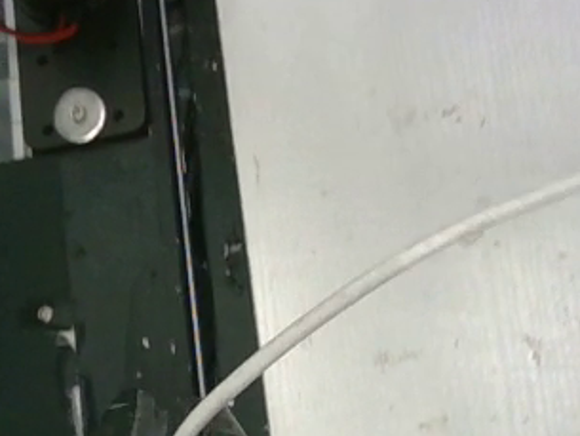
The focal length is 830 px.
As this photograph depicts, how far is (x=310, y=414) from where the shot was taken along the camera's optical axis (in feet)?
1.314

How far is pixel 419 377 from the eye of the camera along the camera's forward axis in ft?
1.307

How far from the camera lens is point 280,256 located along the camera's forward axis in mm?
420

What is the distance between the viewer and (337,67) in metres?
0.438

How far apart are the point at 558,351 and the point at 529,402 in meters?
0.027

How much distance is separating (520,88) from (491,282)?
0.096 metres

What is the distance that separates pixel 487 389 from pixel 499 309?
38 mm

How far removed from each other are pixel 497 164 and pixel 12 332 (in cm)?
26.1

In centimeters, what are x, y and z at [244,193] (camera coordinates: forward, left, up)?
(42.9, 2.4, 1.2)

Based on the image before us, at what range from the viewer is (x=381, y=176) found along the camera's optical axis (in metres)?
0.422

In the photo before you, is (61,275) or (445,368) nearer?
(445,368)

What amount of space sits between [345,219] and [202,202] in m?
0.075

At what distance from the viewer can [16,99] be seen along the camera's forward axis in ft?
1.478

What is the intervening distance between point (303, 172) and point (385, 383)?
11.3cm

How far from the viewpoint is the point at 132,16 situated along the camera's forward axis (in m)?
0.448

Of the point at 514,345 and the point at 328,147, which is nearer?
the point at 514,345

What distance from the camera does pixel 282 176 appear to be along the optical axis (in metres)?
0.429

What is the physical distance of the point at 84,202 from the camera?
43.5cm

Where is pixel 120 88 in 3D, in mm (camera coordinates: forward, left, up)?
(440, 91, 68)

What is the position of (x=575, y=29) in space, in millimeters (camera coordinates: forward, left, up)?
(426, -135, 89)
